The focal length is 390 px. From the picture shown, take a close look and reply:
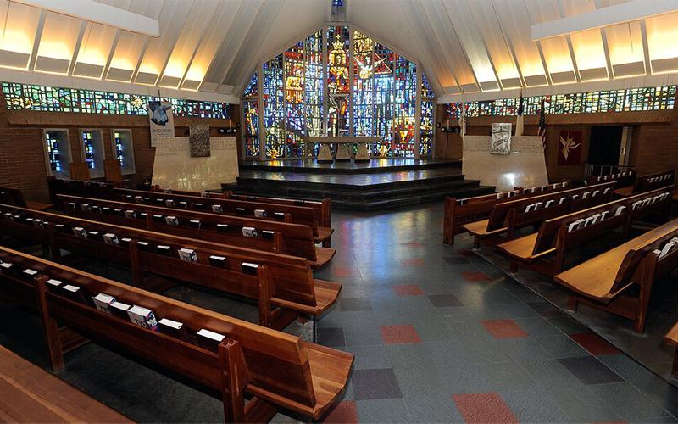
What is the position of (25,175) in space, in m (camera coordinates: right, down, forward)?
(-7.31, -0.84, 9.06)

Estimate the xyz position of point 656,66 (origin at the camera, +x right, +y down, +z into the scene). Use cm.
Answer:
(817, -374, 999)

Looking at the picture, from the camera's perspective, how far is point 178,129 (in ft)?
44.4

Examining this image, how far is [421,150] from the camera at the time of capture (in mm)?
16609

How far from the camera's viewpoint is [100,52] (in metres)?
10.5

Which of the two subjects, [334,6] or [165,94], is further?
[334,6]

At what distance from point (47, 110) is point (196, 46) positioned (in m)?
4.50

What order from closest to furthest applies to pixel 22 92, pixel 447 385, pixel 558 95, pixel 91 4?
pixel 447 385 → pixel 91 4 → pixel 22 92 → pixel 558 95

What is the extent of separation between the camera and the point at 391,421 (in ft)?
6.62

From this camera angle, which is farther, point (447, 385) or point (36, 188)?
point (36, 188)

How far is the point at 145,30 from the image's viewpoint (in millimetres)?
8586

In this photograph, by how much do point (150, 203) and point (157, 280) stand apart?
231 centimetres

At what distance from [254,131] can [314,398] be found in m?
15.3

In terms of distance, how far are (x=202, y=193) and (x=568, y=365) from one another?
16.0 feet

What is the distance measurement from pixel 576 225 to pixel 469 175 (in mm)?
6598

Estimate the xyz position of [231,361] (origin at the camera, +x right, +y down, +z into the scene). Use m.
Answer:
(-0.41, 0.58, 1.50)

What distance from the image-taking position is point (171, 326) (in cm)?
170

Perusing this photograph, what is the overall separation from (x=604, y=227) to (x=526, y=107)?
10327 millimetres

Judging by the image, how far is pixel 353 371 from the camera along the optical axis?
245 centimetres

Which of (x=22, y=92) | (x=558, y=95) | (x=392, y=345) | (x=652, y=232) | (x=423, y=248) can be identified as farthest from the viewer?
(x=558, y=95)

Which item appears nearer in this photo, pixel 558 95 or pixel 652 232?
pixel 652 232

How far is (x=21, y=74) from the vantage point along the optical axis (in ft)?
29.8

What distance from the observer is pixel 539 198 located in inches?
196
